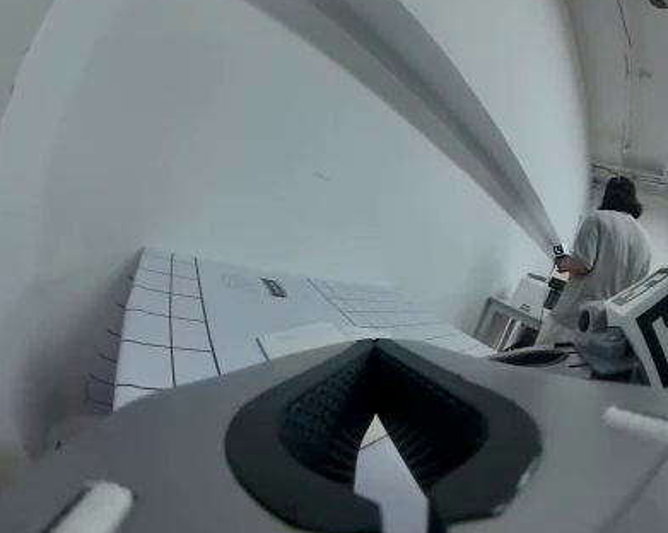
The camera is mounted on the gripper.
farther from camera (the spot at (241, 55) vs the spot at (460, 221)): the spot at (460, 221)
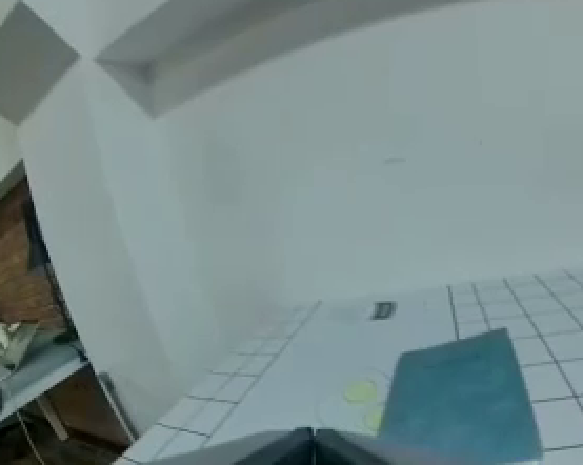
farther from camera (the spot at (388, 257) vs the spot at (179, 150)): the spot at (179, 150)
